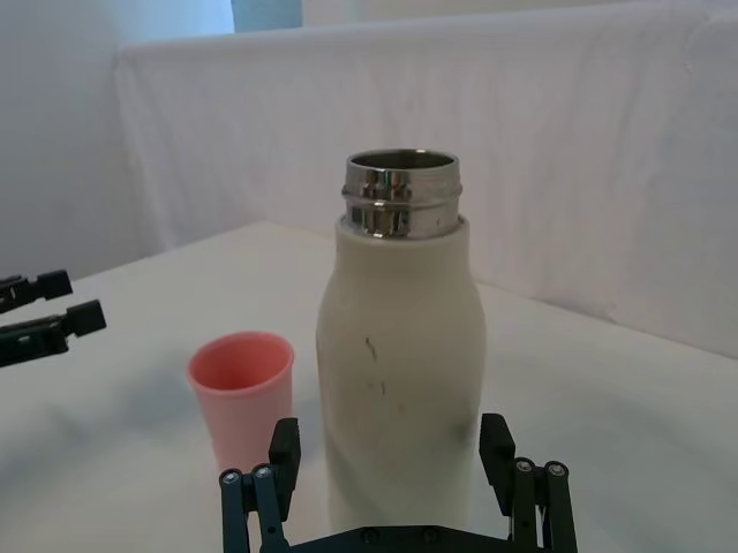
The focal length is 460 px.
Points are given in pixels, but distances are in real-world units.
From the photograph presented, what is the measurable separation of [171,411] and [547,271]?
1.343 ft

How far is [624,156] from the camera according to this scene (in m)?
0.422

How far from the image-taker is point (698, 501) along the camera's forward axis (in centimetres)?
28.7

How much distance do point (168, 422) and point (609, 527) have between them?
12.64 inches

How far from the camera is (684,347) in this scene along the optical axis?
444 millimetres

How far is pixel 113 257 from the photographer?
1.001 m

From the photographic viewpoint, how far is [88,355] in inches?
17.77

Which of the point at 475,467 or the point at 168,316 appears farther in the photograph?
the point at 168,316

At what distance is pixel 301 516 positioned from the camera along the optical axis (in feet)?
0.927

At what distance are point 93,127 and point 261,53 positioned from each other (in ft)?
1.505

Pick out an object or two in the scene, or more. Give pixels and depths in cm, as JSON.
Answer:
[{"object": "thermos", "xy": [400, 369], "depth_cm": 15.5}]

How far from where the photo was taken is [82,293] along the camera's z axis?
0.580m

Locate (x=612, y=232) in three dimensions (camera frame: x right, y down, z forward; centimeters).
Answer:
(24.2, -5.2, 45.4)

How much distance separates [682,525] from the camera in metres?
0.271

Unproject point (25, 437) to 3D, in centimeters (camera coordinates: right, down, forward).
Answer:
(-26.8, 11.9, 34.8)

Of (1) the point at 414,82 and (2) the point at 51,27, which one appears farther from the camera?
(2) the point at 51,27

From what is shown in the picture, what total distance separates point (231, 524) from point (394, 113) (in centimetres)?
51.9

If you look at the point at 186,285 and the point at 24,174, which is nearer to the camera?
the point at 186,285
